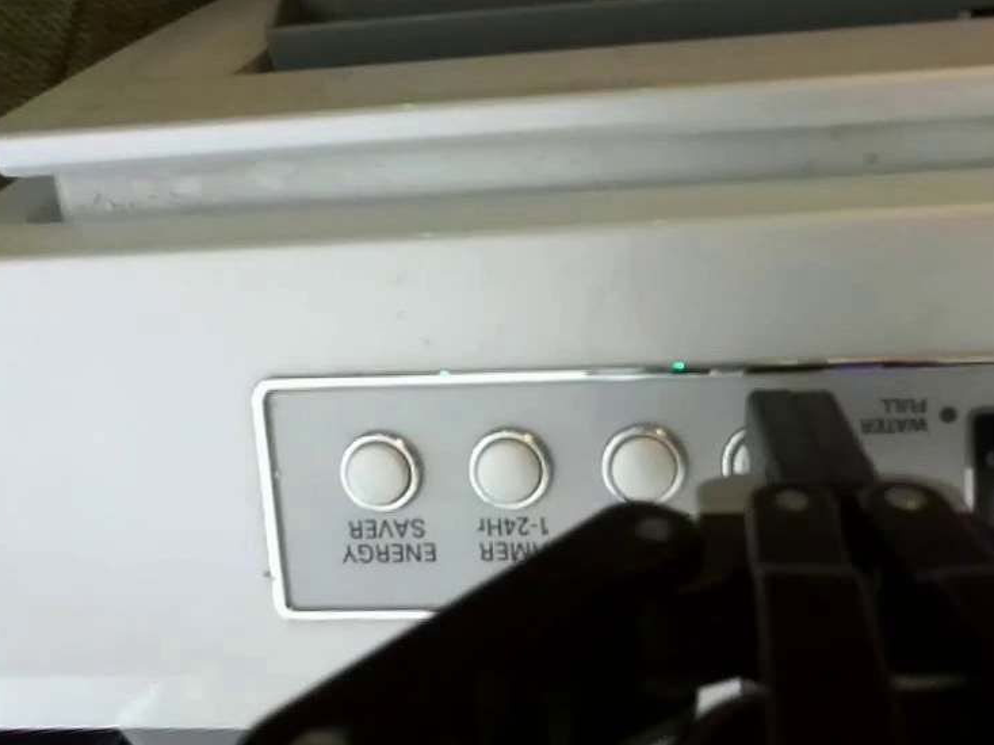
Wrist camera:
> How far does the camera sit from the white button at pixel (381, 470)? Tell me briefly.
192 millimetres, roughly.
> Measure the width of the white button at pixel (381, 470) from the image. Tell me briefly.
Looks like 16 millimetres.
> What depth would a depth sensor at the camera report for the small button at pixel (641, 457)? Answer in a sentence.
That's 186 millimetres.
